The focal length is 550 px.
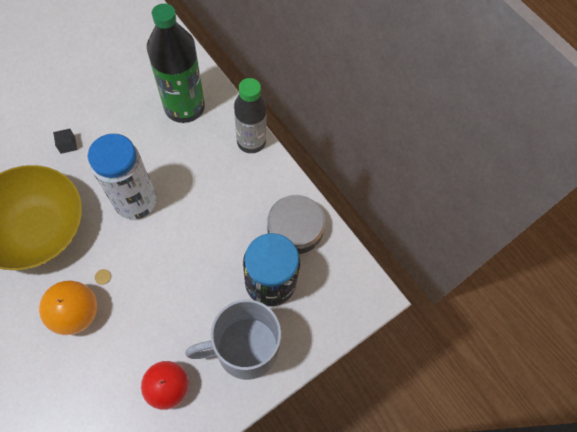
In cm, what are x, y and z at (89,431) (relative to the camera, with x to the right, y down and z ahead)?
(-25.6, 27.9, 71.3)

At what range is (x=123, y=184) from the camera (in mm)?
720

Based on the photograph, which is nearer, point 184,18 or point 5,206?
point 5,206

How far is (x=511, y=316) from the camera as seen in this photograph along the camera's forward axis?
1502 mm

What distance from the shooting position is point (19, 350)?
0.748 m

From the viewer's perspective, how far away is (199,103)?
2.880 feet

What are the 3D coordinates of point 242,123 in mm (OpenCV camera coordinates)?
(-66, -135, 805)

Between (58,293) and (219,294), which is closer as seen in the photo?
(58,293)

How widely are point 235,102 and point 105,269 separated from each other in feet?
1.002

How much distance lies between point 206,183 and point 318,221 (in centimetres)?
19.0

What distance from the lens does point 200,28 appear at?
1.836 metres

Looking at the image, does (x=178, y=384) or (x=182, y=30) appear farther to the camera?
(x=182, y=30)

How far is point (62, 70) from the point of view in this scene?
36.51 inches

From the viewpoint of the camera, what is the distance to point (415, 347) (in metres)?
1.457

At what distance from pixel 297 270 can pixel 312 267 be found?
0.103m

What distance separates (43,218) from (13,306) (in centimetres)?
13.4

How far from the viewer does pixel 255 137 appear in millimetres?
838
